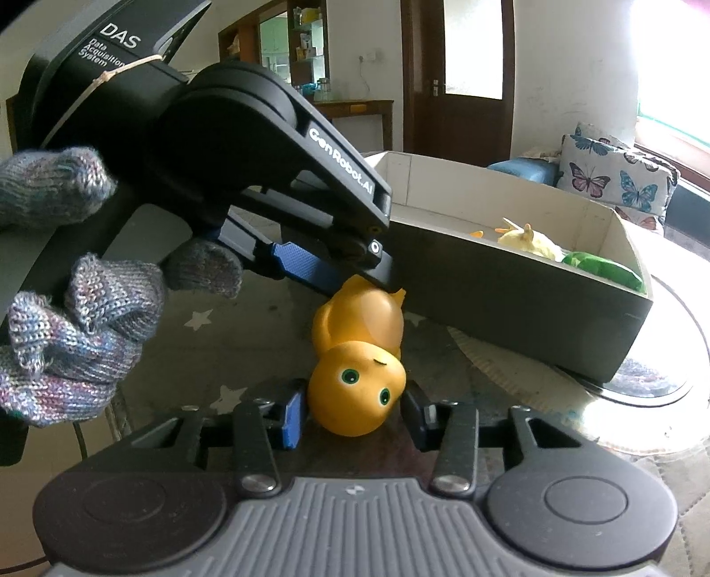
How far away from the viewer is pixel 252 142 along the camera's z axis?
0.284ft

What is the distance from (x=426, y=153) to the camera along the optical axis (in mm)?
2419

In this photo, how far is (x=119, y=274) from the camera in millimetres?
89

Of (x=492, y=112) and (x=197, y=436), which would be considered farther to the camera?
(x=492, y=112)

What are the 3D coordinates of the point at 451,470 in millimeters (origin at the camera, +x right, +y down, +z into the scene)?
(20, 33, 61)

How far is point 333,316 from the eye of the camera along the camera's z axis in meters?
0.153

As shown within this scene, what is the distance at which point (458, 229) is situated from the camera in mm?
345

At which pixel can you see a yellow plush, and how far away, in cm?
(533, 242), 20.7 cm

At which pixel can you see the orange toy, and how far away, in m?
(355, 355), 0.120 m

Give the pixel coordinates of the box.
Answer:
(510, 284)

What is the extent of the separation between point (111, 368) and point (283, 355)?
0.128 meters

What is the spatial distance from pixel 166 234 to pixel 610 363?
0.253 meters

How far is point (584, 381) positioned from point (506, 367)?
60 mm

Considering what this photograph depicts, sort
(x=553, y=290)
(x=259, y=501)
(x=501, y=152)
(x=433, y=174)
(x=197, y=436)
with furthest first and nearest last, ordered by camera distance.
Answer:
(x=501, y=152), (x=433, y=174), (x=553, y=290), (x=197, y=436), (x=259, y=501)

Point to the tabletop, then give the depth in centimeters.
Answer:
(249, 337), 22.6 centimeters

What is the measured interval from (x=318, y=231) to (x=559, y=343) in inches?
6.39

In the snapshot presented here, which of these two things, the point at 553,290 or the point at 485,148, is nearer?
the point at 553,290

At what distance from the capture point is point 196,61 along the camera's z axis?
3.111 m

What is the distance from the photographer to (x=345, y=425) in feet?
0.380

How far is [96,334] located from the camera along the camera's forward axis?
8.0 centimetres

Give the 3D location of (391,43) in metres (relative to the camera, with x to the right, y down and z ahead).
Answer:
(0.280, -2.013, 1.914)
